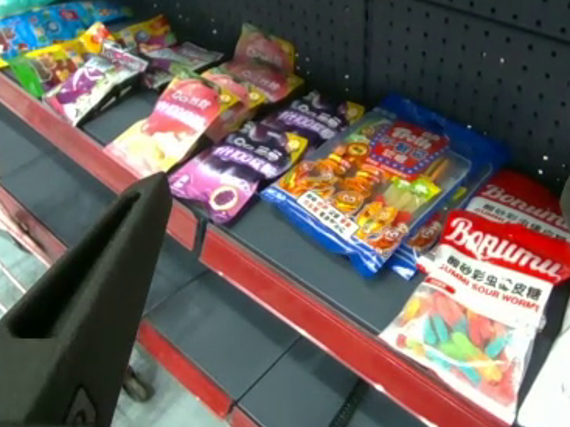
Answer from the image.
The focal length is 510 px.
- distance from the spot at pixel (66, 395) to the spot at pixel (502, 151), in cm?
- 59.3 cm
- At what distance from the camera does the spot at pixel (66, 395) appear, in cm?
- 7.9 cm
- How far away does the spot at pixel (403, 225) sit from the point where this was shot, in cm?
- 51.3 cm
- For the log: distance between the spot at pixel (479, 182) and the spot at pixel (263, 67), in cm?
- 38.5 cm
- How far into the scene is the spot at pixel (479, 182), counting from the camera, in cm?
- 56.7 cm
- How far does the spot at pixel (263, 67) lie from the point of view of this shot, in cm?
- 78.8 cm
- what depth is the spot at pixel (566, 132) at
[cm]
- 53.1 cm
